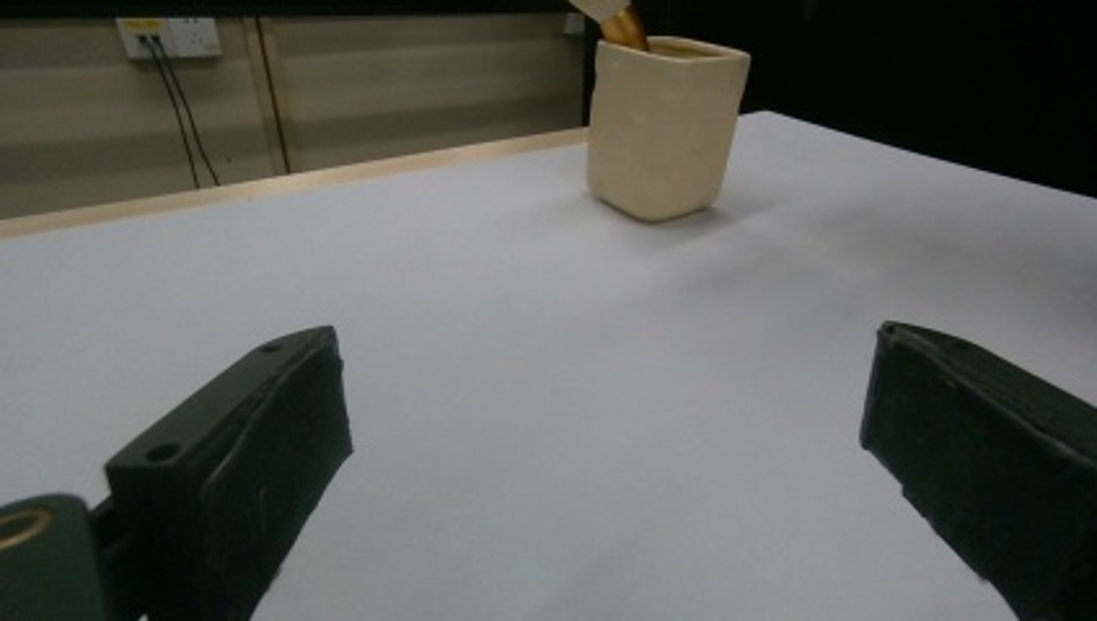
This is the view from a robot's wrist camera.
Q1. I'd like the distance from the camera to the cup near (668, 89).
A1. 34.0cm.

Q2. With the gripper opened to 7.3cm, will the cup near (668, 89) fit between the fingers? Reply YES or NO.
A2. NO.

